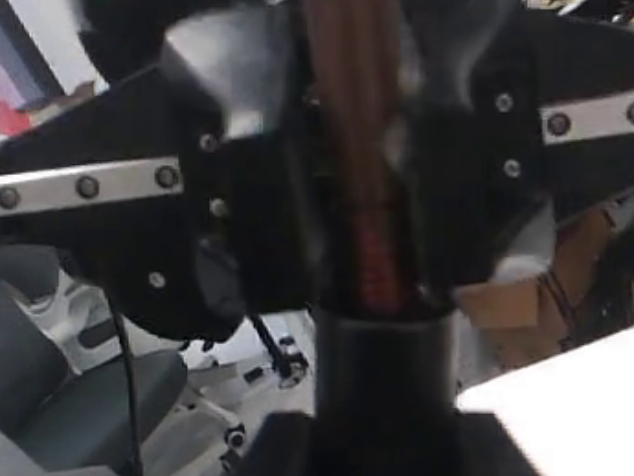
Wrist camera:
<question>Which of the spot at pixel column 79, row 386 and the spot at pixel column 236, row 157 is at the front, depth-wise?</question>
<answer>the spot at pixel column 236, row 157</answer>
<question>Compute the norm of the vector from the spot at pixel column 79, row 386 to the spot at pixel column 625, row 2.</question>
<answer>5.7 feet</answer>
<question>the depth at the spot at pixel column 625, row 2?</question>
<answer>5.6 feet</answer>
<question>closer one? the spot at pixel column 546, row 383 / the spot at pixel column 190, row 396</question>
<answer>the spot at pixel column 546, row 383</answer>
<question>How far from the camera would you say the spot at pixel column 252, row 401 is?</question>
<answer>9.7 feet</answer>
